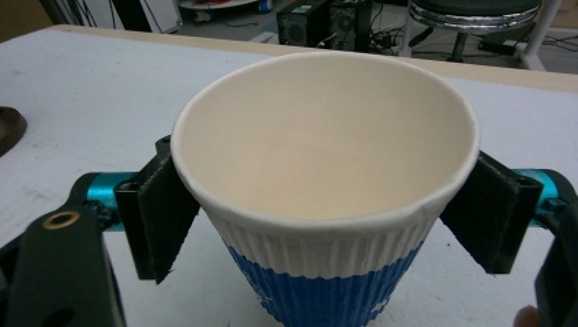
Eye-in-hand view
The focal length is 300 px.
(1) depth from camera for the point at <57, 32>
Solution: Approx. 0.507 metres
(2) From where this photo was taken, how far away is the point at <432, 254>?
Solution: Approx. 0.144 metres
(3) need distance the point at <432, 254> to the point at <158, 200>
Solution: Approx. 0.129 metres
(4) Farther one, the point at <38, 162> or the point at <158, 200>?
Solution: The point at <38, 162>
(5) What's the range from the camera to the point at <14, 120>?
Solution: Approx. 0.260 metres
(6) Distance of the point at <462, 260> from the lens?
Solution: Approx. 0.140 metres
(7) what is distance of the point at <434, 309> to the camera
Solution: Approx. 0.125 metres
